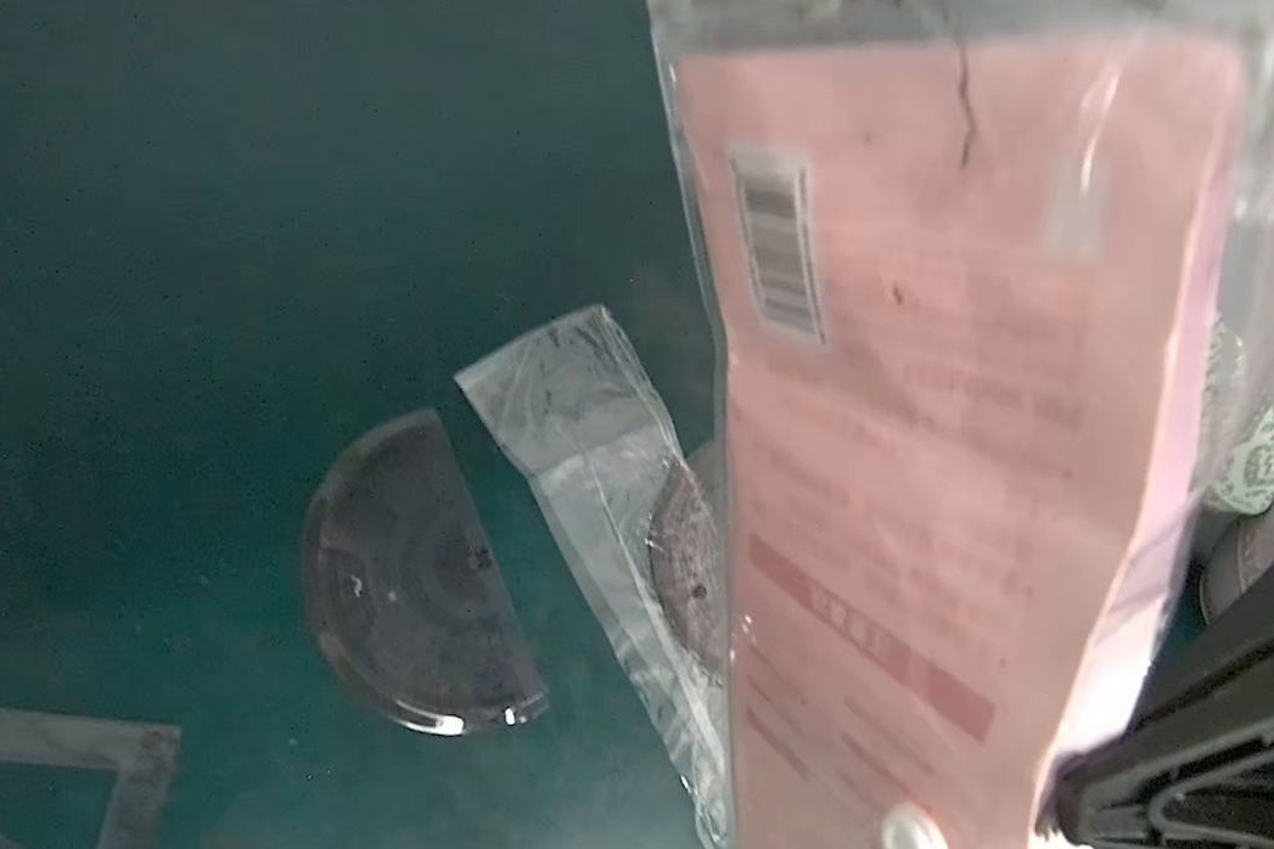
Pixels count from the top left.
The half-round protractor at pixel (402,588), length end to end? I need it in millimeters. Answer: 87 mm
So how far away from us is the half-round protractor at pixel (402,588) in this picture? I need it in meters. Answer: 0.247 m
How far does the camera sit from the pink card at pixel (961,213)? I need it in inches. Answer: 3.7 in
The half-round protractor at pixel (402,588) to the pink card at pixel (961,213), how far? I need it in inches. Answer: 8.1 in
